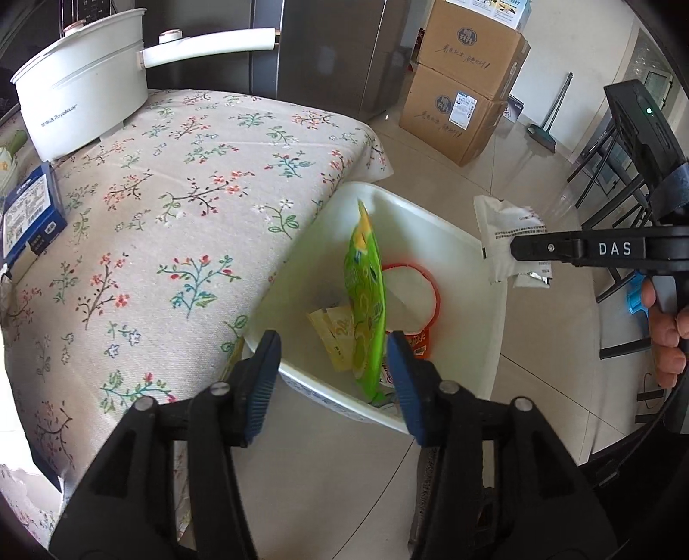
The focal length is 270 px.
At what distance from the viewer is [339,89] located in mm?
558

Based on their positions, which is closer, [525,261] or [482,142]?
[525,261]

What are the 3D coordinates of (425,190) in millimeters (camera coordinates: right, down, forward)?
(277, -242, 740)

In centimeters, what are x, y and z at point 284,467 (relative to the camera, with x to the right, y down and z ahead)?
(-7.7, 31.1, 33.1)

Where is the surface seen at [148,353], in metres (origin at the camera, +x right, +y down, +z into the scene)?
(-0.103, 0.046, 0.116)

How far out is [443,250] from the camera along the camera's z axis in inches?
11.84

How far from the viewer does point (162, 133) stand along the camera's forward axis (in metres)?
0.24

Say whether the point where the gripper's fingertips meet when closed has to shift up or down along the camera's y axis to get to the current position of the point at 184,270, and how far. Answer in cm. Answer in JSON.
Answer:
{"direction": "up", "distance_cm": 3.5}

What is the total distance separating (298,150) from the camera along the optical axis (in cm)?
23.0

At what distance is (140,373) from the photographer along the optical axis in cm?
10.9

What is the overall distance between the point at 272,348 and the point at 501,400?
0.57 m

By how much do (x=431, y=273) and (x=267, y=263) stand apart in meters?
0.24

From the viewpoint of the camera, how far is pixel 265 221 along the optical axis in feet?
0.58

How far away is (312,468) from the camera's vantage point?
0.34m

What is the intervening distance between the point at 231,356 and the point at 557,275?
0.99 m

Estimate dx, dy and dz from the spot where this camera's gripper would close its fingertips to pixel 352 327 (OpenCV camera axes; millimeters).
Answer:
(25, 40, 217)

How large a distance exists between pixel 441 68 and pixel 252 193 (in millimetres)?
931

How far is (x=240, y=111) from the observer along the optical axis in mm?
272

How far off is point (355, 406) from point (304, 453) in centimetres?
27.6

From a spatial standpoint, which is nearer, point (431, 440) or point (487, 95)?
point (431, 440)

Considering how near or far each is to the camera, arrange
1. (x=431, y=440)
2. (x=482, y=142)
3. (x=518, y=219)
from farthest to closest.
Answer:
(x=482, y=142)
(x=518, y=219)
(x=431, y=440)

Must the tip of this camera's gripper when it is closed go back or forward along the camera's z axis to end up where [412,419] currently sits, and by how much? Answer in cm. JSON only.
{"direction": "back", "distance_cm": 5.6}

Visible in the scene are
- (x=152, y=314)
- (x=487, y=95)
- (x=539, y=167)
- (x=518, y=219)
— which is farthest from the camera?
(x=539, y=167)

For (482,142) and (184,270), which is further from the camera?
(482,142)

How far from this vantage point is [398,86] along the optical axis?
0.90m

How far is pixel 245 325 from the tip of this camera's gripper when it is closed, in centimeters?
5.4

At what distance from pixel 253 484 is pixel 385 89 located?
118.3 cm
